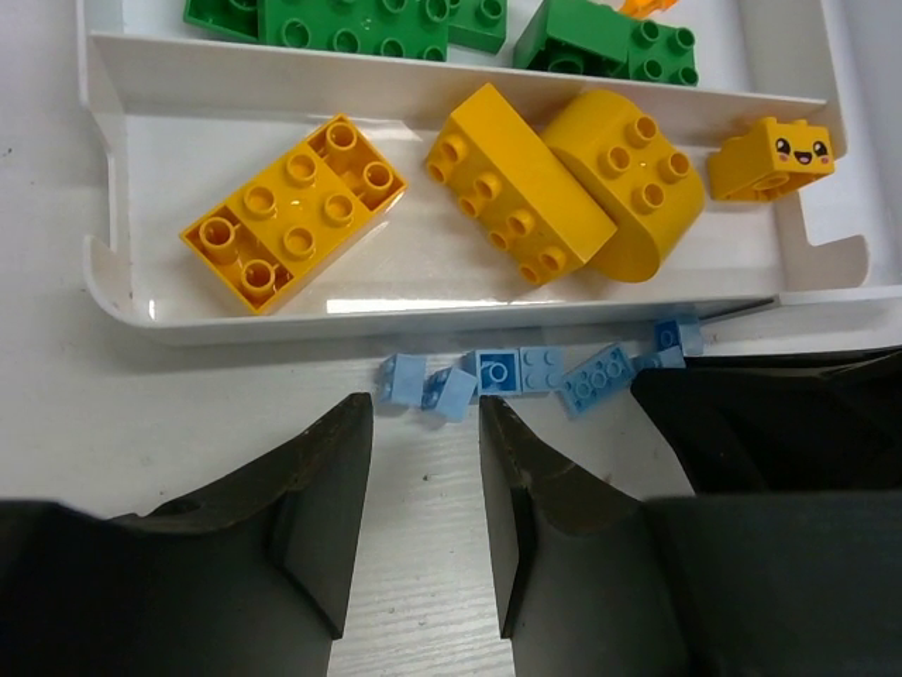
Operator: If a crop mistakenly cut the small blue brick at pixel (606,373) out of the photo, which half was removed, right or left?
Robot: right
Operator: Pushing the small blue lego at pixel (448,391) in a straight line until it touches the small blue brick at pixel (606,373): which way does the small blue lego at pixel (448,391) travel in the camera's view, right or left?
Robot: right
